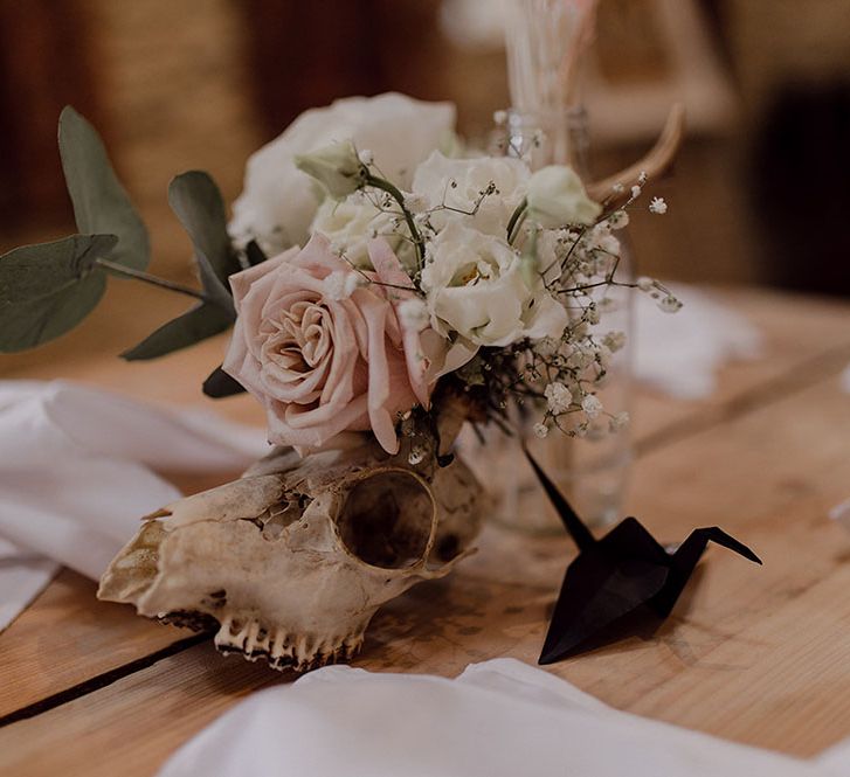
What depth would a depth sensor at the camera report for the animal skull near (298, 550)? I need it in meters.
Approx. 0.569 m
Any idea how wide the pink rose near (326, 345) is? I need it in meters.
Approx. 0.082 m
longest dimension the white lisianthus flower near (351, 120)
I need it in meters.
Approx. 0.105 m
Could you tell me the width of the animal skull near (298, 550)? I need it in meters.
Approx. 0.079 m
